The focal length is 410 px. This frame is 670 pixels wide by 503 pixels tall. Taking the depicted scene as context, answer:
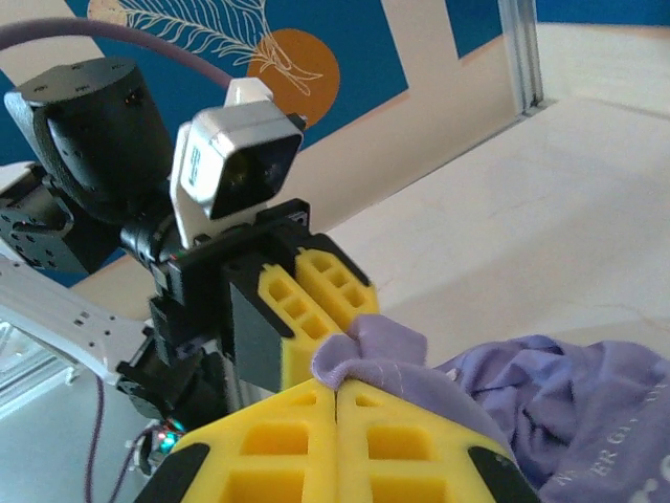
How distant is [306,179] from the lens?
762mm

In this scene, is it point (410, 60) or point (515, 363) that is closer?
point (515, 363)

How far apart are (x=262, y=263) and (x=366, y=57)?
611 millimetres

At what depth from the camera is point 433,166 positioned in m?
0.83

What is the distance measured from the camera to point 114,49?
570 mm

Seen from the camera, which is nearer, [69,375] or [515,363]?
[515,363]

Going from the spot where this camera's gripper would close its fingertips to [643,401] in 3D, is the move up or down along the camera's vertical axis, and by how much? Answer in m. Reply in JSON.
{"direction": "down", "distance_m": 0.074}

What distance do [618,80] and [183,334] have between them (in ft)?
2.48

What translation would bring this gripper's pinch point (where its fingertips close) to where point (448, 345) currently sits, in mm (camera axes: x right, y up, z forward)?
(132, -74, 379)

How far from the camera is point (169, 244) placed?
0.22m

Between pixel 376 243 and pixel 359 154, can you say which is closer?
pixel 376 243

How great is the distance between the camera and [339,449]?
6.3 cm

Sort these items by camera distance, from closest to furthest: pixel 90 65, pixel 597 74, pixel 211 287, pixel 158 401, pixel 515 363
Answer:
1. pixel 211 287
2. pixel 90 65
3. pixel 515 363
4. pixel 158 401
5. pixel 597 74

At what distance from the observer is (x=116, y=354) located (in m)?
0.43

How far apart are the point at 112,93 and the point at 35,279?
320 mm

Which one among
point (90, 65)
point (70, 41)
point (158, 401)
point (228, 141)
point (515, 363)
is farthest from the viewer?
point (70, 41)

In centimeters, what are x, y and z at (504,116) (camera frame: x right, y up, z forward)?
(35.4, 27.8, 84.6)

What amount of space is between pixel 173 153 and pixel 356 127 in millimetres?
558

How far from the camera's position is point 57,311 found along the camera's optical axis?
0.42m

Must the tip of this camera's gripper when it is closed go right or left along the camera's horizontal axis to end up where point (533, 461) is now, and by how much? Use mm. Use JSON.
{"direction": "right", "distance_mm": 161}

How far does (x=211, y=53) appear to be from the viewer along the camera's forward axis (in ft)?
2.01

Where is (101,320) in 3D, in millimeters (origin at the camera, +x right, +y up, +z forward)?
(-250, -74, 441)

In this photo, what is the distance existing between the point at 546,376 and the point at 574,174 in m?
0.35

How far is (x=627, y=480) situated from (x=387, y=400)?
0.953 ft

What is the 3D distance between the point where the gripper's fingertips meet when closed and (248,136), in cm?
10.5

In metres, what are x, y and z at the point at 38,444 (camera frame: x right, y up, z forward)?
(-0.463, -0.303, 0.640)

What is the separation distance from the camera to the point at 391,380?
93 millimetres
